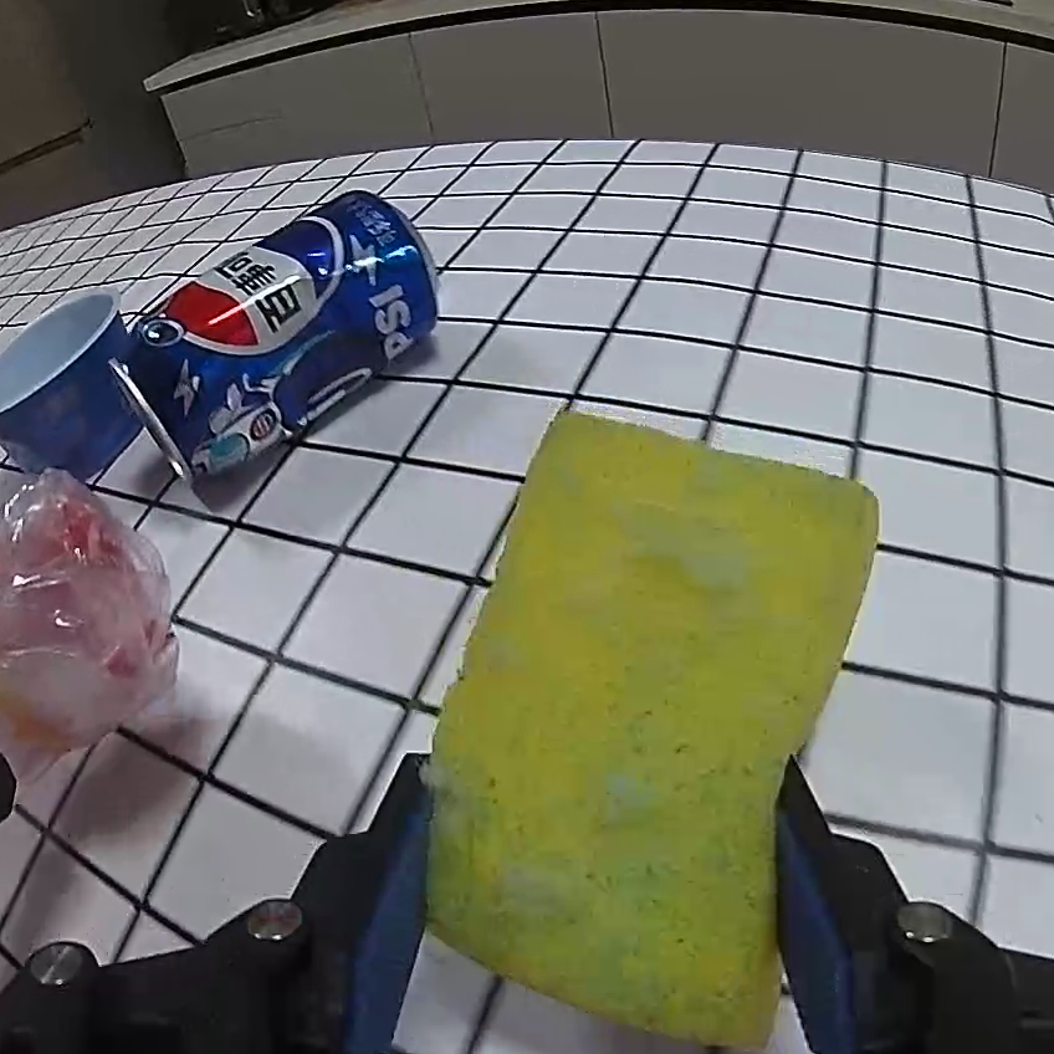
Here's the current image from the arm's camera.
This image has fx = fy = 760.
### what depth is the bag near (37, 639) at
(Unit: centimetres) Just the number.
13

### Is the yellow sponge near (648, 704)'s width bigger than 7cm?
no

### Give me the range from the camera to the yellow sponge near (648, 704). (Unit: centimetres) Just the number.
11

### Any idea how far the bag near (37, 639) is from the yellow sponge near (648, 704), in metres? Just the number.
0.13

